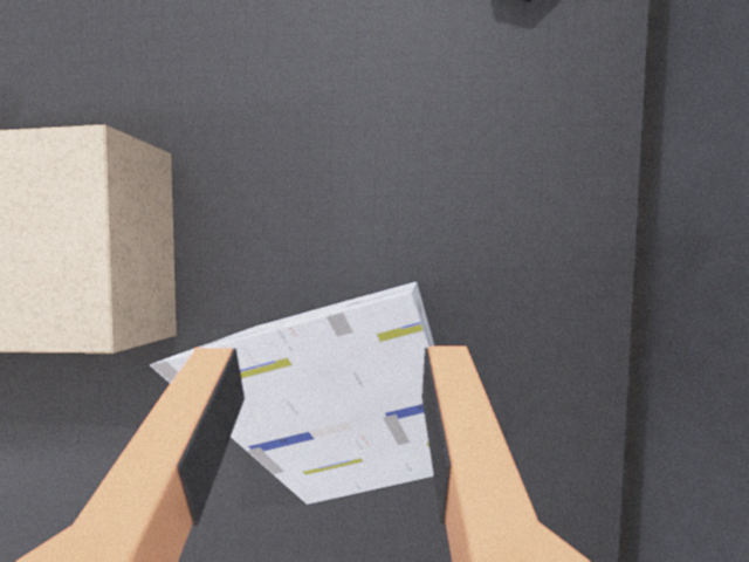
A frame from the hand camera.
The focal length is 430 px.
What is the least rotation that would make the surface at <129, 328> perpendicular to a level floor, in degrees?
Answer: 0°
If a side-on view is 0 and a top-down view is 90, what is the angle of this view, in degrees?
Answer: 83°
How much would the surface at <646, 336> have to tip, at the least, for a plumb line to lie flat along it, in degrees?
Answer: 0°
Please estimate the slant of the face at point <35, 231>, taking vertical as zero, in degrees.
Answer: 90°
